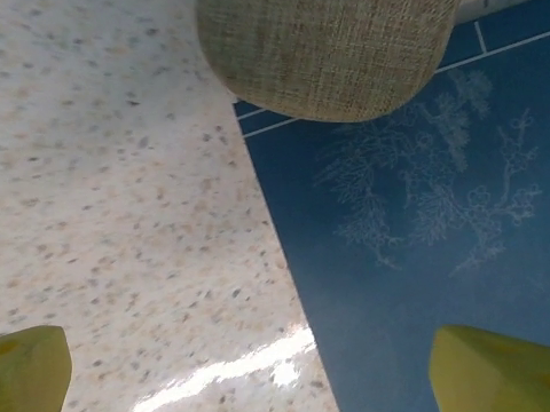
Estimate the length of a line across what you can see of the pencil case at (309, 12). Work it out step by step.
Actual size ≈ 5.9 cm
Edges: (197, 12), (455, 12)
Size in the image = 455 - 197 = 258 px
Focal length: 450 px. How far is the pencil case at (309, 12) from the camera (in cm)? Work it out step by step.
Depth = focal length · actual size / size in the image = 450 · 5.9 / 258 = 10.3 cm
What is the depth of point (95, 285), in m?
0.157
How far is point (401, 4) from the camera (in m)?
0.099
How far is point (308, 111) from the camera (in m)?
0.110
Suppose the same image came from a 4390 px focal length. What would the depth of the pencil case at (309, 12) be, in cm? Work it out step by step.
Depth = focal length · actual size / size in the image = 4390 · 5.9 / 258 = 100.4 cm
